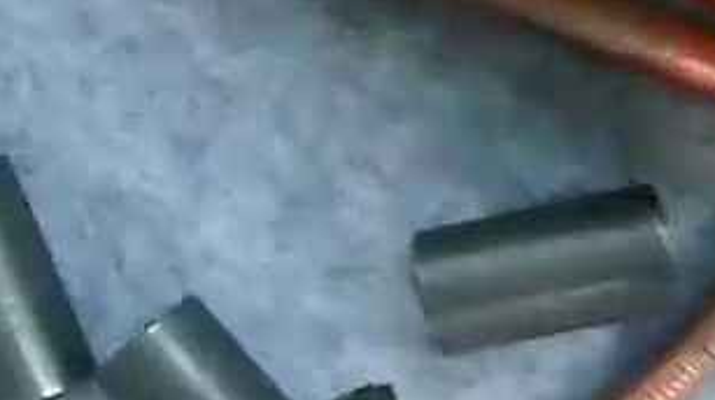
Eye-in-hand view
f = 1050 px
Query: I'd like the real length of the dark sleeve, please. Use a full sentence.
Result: The actual length of the dark sleeve is close to 3.3 centimetres.
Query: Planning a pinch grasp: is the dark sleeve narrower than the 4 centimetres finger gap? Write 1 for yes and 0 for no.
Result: 1
